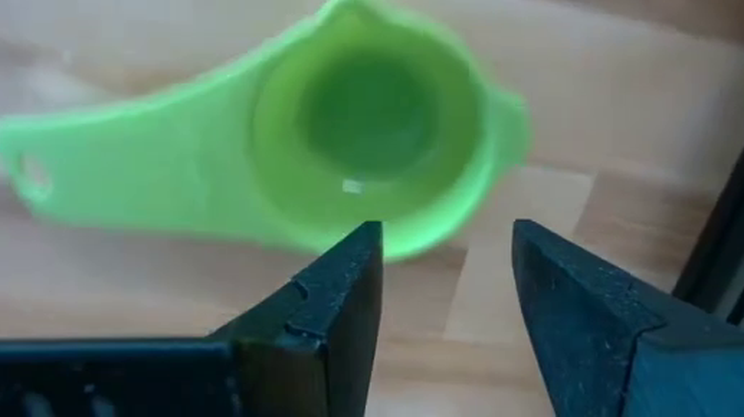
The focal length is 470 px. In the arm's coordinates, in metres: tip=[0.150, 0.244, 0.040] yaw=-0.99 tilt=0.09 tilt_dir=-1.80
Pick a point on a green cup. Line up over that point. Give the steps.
Green cup: at (324, 154)
Spot straight below the gripper: (433, 165)
Gap right in the image ~ -0.034 m
Gap up in the image ~ 0.002 m
Image right, in the arm's axes = (cos(yaw), sin(yaw)) = (cos(-0.99), sin(-0.99)) = (0.549, -0.836)
Image up, in the arm's axes = (-sin(yaw), cos(yaw)) = (0.836, 0.549)
Move = gap right * image right + gap up * image up = -0.034 * (0.549, -0.836) + 0.002 * (0.836, 0.549) = (-0.017, 0.030) m
Target = tip + move = (0.150, 0.244) + (-0.017, 0.030) = (0.133, 0.274) m
Distance to move = sqrt((-0.017)**2 + 0.030**2) = 0.034 m
Lined up before the move (within 0.02 m)? 0.034 >= 0.02, so no
